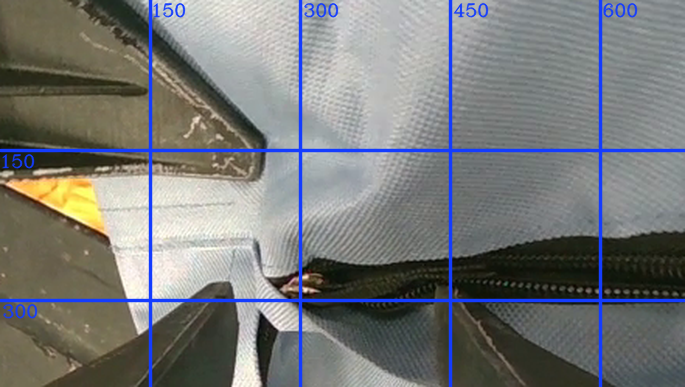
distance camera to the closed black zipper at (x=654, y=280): 147 millimeters
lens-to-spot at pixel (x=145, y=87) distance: 167 millimeters
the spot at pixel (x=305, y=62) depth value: 142 millimeters
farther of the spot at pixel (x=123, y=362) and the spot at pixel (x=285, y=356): the spot at pixel (x=285, y=356)
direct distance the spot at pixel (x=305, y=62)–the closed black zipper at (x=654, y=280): 91 millimeters
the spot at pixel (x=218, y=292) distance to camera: 140 millimeters
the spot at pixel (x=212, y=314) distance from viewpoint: 123 millimeters
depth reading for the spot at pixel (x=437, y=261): 161 millimeters
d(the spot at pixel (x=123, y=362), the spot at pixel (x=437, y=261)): 84 millimeters
